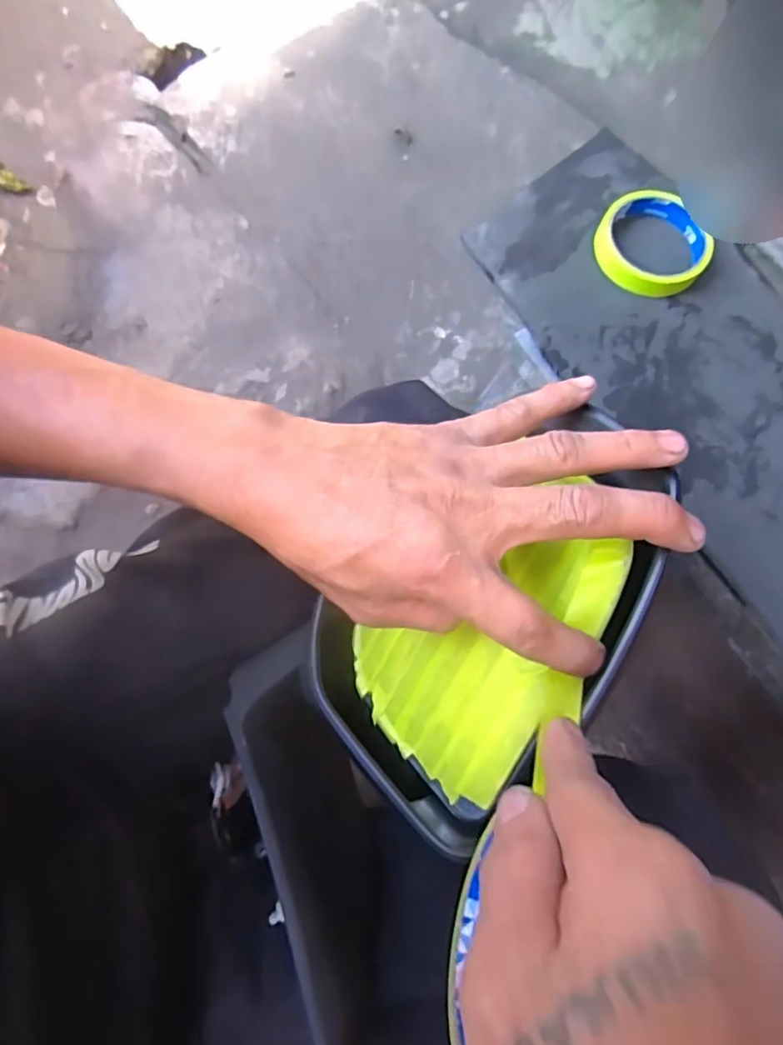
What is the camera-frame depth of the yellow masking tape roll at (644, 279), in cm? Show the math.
Edges: (591, 244), (715, 244)
Real size across the line of sight ≈ 9.8 cm
Size in pixels = 715 - 591 = 124 px
Focal length ≈ 590 px
Distance from the camera = focal length · real size / size in pixels = 590 · 9.8 / 124 = 46.6 cm
